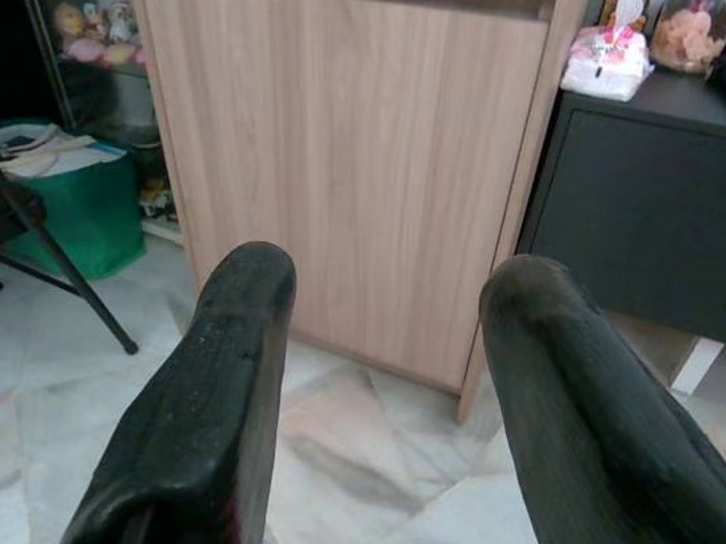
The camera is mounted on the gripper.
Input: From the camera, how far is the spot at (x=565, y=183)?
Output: 0.834 metres
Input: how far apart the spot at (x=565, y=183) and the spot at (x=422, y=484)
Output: 0.544 metres
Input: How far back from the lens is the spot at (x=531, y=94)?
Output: 0.612 metres
